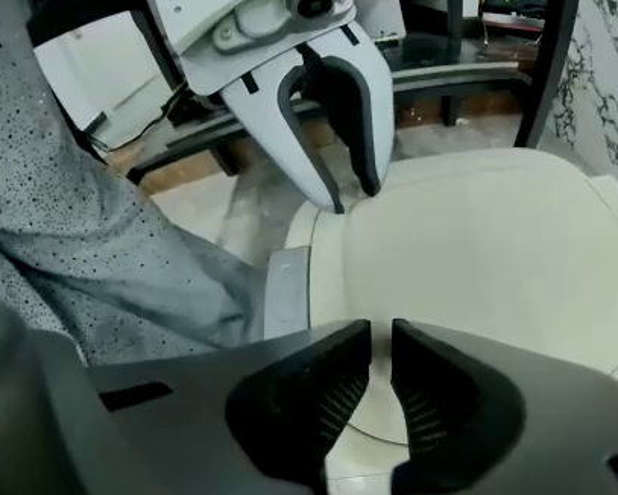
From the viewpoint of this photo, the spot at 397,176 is 16.7 cm away.
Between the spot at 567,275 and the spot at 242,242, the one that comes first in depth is the spot at 567,275.
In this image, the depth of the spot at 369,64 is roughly 11.1 cm.
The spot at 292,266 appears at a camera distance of 15.4 cm.
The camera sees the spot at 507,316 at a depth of 10.0 cm.
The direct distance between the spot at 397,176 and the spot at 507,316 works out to 12.8 cm.
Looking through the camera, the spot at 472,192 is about 12.9 cm away.
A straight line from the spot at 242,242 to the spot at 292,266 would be 65.6 cm long.
